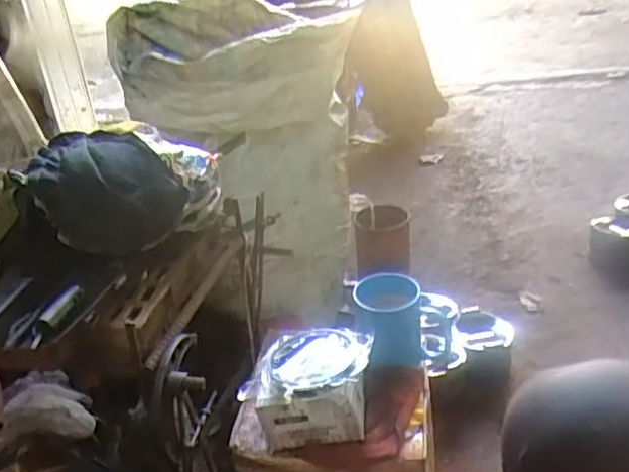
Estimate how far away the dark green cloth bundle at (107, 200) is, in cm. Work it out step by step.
Opposite edges: (29, 190), (187, 190)
Actual size ≈ 17.8 cm
Size in pixels = 187 - 29 = 158 px
Focal length ≈ 650 px
Depth = focal length * actual size / size in pixels = 650 * 17.8 / 158 = 73.2 cm
